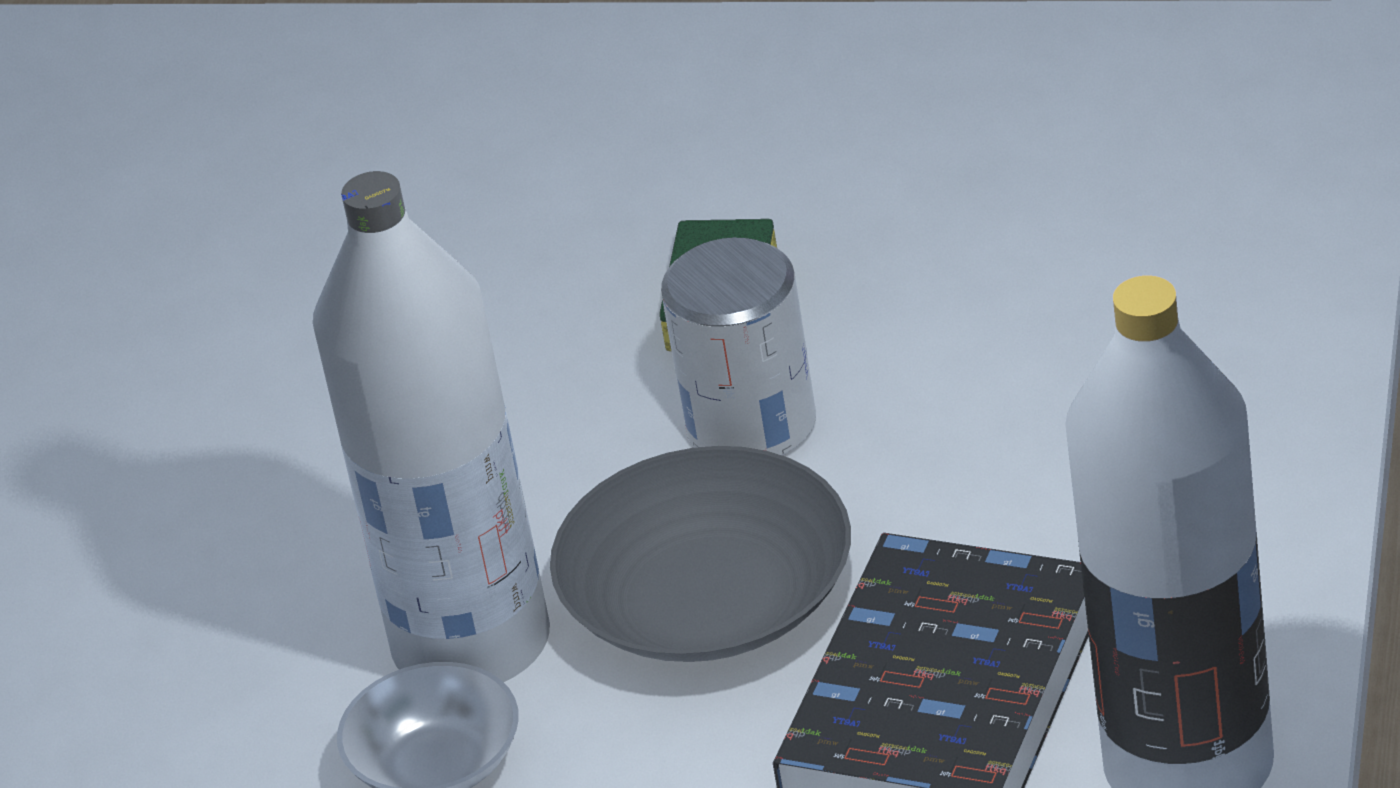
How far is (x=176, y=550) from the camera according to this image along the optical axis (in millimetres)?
2777

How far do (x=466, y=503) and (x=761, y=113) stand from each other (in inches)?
20.22

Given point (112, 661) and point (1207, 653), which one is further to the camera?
point (112, 661)

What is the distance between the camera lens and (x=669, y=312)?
2.717 m

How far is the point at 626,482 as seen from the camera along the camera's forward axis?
272.1cm

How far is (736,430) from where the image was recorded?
274.7 centimetres

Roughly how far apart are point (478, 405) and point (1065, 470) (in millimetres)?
365

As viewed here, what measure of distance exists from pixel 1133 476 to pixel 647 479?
42.6 centimetres

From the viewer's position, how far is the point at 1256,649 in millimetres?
2473

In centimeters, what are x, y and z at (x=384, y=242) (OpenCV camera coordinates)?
(-15.9, -7.6, 249.4)

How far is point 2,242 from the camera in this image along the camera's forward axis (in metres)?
3.012

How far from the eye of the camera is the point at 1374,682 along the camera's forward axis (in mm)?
3552

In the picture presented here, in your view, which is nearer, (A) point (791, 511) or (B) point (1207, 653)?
(B) point (1207, 653)

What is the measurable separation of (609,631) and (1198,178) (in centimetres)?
49.4

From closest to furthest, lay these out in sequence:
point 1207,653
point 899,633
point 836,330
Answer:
point 1207,653 → point 899,633 → point 836,330

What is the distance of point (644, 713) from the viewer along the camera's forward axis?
2.629 m

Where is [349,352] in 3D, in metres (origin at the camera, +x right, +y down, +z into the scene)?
(-0.178, -0.021, 2.515)

